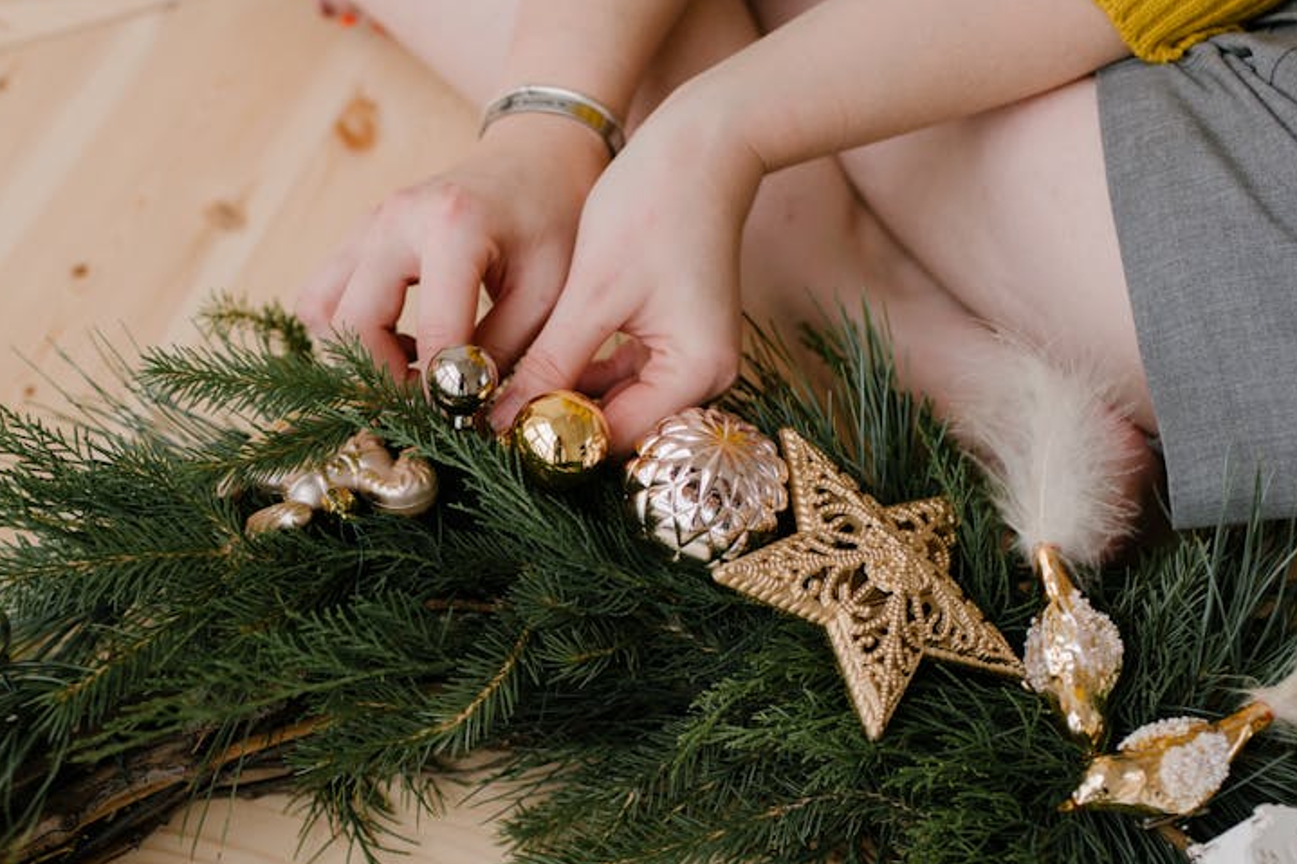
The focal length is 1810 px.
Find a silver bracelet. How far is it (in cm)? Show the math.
Pixel: (558, 107)
Endpoints: (489, 101), (623, 121)
Size in pixels = sqrt((623 - 489)^2 + (121 - 101)^2) = 135 px
Real size: about 5.8 cm
Distance from the camera = focal length * real size / size in pixels = 1810 * 5.8 / 135 = 77.8 cm
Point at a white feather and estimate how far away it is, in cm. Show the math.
Pixel: (1050, 450)
Endpoints: (985, 350), (1115, 547)
Size in pixels = sqrt((1115 - 985)^2 + (547 - 350)^2) = 236 px
Real size: about 9.0 cm
Distance from the camera = focal length * real size / size in pixels = 1810 * 9.0 / 236 = 69.0 cm
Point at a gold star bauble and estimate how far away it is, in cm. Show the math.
Pixel: (870, 585)
Endpoints: (780, 442), (1020, 673)
Size in pixels = sqrt((1020 - 780)^2 + (673 - 442)^2) = 333 px
Real size: about 12.2 cm
Distance from the camera = focal length * real size / size in pixels = 1810 * 12.2 / 333 = 66.3 cm
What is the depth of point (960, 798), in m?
0.66
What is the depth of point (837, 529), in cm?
67.5
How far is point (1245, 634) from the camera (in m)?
0.70
